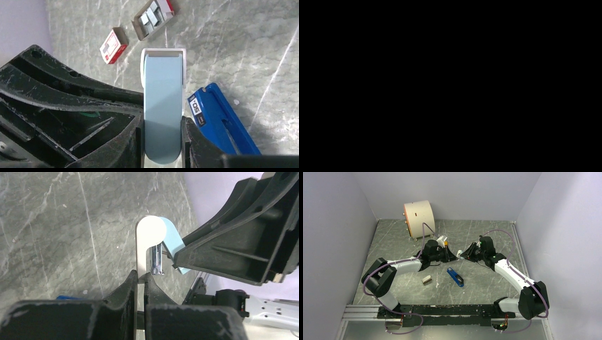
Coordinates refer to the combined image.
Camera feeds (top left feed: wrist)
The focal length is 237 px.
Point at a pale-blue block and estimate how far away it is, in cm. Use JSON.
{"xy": [162, 98], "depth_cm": 13.4}
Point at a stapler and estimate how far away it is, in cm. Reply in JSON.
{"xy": [223, 125], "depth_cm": 27.4}
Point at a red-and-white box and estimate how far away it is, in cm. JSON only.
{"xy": [113, 46], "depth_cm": 42.5}
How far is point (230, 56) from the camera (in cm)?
27.7
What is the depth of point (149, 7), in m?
0.344
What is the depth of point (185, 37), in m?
0.322
